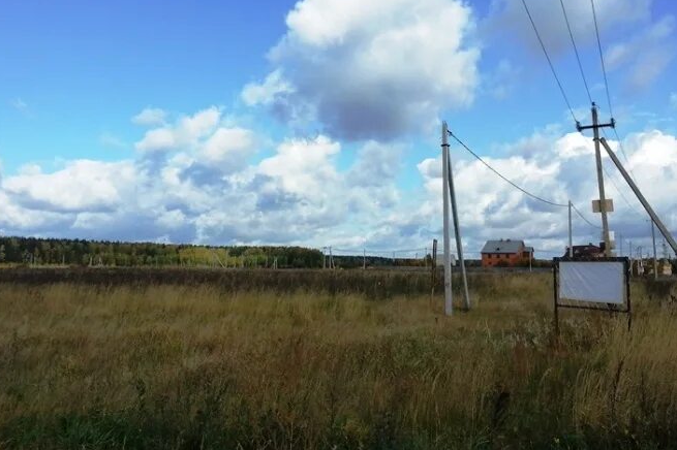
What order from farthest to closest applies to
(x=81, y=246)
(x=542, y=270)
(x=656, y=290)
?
(x=81, y=246) → (x=542, y=270) → (x=656, y=290)

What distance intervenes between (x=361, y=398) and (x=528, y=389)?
1.83 m

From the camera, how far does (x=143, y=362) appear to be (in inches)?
376

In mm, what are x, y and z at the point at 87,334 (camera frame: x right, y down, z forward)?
(-4974, 2181, 12454)

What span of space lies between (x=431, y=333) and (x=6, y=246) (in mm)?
74536

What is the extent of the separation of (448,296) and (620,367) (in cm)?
1311

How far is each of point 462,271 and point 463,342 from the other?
38.5ft

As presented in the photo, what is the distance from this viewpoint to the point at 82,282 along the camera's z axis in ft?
80.0

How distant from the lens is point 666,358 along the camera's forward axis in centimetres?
753

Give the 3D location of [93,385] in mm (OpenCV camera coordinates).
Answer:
(-2990, 1963, 7684)

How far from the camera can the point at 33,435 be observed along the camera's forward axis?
577cm

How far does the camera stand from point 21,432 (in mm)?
5894

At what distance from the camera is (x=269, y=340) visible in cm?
1046

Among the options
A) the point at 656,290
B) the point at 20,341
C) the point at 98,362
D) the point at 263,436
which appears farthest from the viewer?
the point at 656,290

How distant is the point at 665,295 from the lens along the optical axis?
937 inches

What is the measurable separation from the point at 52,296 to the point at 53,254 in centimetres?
6020

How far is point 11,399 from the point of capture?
22.2 feet

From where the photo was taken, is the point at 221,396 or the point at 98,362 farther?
the point at 98,362

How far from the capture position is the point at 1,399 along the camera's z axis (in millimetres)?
6597

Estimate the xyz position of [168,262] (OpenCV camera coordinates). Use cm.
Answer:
(-2021, 450, 7471)

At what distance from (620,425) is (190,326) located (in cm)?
1027

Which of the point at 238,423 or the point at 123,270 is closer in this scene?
the point at 238,423

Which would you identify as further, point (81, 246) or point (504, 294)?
point (81, 246)
